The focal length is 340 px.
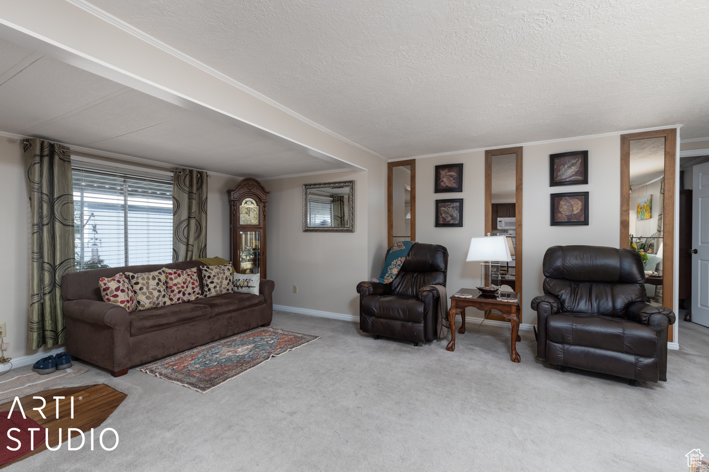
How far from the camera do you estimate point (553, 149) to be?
4121mm

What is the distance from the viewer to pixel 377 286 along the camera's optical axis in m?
4.11

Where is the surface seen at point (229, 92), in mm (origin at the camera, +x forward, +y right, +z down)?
(2494, -929, -1061)

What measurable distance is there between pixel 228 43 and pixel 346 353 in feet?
9.34

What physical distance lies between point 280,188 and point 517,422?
4507 mm

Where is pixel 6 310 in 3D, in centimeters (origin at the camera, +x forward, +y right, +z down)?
(316, -326, 70)

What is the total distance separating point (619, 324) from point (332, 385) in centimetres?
240

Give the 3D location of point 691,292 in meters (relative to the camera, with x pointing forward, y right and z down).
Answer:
(4.75, 4.76, 0.80)

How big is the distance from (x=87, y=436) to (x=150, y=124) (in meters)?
2.34

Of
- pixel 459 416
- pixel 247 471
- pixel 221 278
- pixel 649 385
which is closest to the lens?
pixel 247 471

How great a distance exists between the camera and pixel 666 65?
231 centimetres

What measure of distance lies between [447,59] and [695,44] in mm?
1476

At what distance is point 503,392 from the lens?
2.61 metres

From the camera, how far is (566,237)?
13.4 ft

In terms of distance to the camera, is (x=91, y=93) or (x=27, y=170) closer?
(x=91, y=93)

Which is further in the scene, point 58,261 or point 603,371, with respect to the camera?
point 58,261

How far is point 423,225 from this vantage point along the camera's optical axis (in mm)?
4887

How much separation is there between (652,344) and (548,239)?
1731 mm

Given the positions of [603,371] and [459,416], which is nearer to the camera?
[459,416]

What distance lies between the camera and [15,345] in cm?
319

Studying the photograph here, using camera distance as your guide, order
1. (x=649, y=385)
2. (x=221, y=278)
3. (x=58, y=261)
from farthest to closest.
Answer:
(x=221, y=278) > (x=58, y=261) > (x=649, y=385)

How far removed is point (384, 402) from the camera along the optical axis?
2.44m

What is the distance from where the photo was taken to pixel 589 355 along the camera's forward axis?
2822mm
